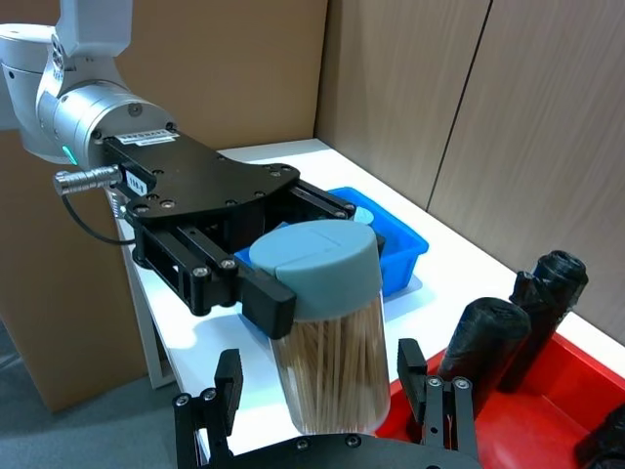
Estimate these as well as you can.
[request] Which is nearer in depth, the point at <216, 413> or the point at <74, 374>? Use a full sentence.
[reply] The point at <216, 413> and the point at <74, 374> differ in depth, and the closer of them is the point at <216, 413>.
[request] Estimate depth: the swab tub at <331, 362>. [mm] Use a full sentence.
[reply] In camera coordinates, the swab tub at <331, 362> has a depth of 141 mm.
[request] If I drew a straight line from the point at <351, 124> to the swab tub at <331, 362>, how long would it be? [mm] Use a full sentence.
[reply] The estimated distance from the swab tub at <331, 362> to the point at <351, 124> is 768 mm.
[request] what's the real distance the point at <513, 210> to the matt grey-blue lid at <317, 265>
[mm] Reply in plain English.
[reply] Straight-line distance, the point at <513, 210> to the matt grey-blue lid at <317, 265>: 540 mm.
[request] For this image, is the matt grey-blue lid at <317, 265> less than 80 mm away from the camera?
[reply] no
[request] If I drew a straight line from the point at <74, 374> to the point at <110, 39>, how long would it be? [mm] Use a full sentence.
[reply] The estimated distance from the point at <110, 39> to the point at <74, 374> is 979 mm.
